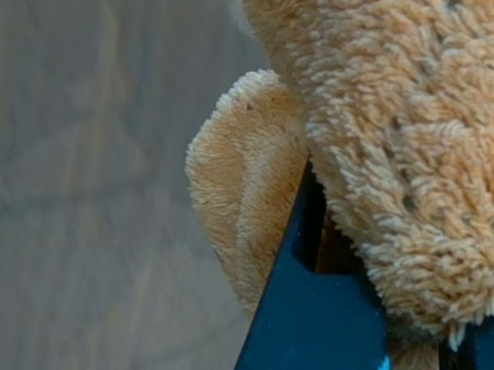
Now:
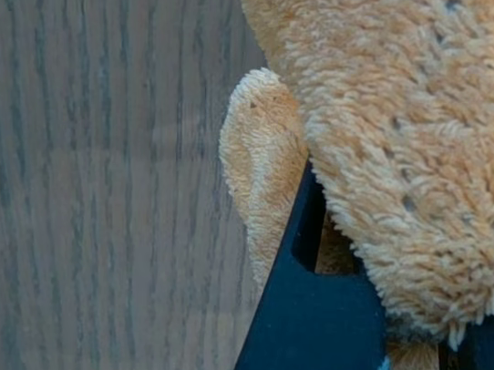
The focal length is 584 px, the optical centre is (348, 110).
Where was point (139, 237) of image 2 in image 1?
out of view
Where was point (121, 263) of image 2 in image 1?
out of view
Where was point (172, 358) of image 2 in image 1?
out of view
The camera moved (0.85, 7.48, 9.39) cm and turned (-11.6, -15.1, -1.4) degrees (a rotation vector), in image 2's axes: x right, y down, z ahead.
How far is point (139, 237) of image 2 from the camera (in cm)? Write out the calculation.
Match in image 1: out of view, so can't triangulate
Estimated depth ~ 22.0 cm
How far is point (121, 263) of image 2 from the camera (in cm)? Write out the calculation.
Match in image 1: out of view, so can't triangulate
Estimated depth ~ 22.6 cm
